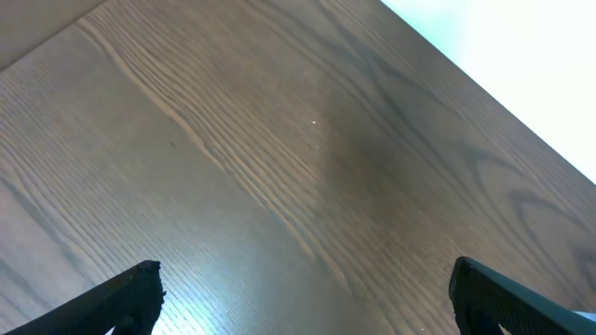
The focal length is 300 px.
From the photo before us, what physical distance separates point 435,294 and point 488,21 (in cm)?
35.0

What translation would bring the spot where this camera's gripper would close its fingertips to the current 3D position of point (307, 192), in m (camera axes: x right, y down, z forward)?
(0.012, -0.002, 0.299)

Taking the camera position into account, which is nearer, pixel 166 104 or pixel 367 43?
pixel 166 104

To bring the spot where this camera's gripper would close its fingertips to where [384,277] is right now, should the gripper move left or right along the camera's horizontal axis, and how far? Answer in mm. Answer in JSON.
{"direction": "right", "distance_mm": 108}

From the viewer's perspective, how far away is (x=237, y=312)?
13.85 inches

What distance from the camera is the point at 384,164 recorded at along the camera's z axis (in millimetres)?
415

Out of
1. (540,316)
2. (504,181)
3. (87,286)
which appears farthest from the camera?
(504,181)

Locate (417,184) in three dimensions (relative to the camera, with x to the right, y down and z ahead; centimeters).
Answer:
(16.2, 2.3, 41.4)

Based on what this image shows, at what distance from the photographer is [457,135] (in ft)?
1.438

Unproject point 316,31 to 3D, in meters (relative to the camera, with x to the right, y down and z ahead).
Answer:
(0.025, -0.206, 0.453)

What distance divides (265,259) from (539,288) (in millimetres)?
367

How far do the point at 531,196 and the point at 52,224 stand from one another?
628 mm

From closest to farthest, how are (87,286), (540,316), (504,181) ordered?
(540,316)
(87,286)
(504,181)

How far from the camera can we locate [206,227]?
14.56 inches

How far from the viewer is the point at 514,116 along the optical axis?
45.5 centimetres

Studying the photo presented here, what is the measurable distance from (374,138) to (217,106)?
220mm

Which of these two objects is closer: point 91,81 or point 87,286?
point 87,286

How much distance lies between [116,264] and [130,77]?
0.241m

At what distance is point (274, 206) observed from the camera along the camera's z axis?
38.5 centimetres

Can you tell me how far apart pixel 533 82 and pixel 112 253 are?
568mm

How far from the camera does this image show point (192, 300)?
1.146 ft

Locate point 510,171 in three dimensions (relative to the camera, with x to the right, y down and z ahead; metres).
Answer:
(0.307, 0.005, 0.434)

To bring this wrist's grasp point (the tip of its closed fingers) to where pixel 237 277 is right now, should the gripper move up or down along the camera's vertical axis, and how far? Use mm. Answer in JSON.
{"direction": "down", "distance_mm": 98}

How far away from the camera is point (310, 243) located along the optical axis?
1.246ft

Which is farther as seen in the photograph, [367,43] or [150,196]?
[367,43]

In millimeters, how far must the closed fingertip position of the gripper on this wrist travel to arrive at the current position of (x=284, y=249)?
288

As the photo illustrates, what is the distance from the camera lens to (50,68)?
0.394 m
